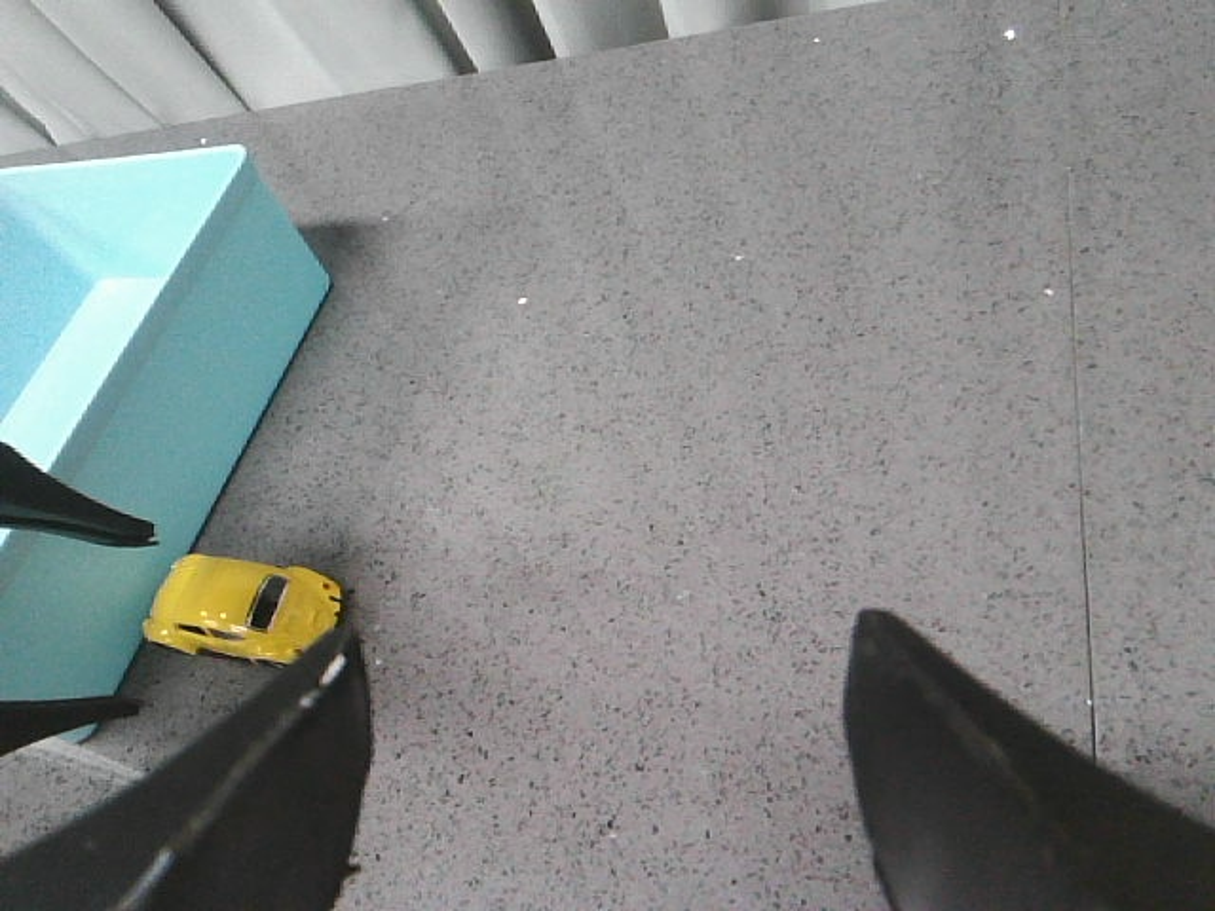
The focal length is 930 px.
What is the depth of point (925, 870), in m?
0.092
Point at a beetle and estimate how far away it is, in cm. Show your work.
Pixel: (243, 608)
Opposite edges: (153, 599), (342, 621)
Apparent size = √((342 - 153)² + (621 - 599)²) = 190 px
True size ≈ 9.6 cm
Depth = focal length × true size / apparent size = 930 × 9.6 / 190 = 47.0 cm
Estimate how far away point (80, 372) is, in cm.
63.1
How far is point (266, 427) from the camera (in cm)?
54.7
